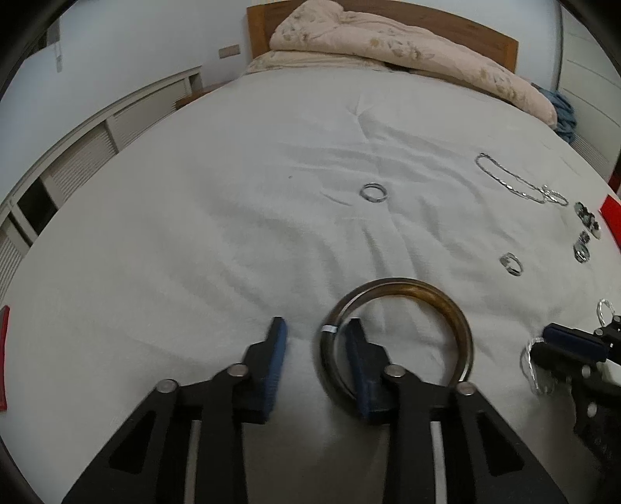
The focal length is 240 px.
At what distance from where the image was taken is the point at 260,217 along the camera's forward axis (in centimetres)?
16.4

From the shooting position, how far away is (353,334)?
96mm

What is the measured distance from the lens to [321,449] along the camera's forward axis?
0.072 metres

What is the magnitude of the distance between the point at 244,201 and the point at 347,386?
14.7cm

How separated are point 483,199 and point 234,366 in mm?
224

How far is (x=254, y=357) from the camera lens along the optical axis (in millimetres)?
82

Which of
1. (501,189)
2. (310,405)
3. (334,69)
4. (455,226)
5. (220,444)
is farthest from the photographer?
(334,69)

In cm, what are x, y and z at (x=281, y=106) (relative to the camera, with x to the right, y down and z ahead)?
(-5.4, -26.7, 37.6)

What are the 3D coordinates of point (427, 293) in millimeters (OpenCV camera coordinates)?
(60, 21, 112)

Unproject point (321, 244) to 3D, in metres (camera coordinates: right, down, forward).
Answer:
(0.007, -0.005, 0.143)

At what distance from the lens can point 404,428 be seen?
4.7 centimetres

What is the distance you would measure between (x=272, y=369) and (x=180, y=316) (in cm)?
7.0

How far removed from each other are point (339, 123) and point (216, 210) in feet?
0.693

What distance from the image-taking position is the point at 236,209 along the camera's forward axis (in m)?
0.173

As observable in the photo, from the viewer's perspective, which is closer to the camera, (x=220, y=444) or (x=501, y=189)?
(x=220, y=444)

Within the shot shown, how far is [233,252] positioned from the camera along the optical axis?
0.473ft

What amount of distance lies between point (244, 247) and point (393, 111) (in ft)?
1.135

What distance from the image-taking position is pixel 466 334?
9.3 centimetres

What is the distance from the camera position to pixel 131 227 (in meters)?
0.176

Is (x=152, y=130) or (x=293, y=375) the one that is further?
(x=152, y=130)

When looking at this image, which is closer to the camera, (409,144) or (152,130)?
(409,144)

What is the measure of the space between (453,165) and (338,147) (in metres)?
0.124

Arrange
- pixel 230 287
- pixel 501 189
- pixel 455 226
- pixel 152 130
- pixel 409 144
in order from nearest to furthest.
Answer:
pixel 230 287 < pixel 455 226 < pixel 501 189 < pixel 409 144 < pixel 152 130
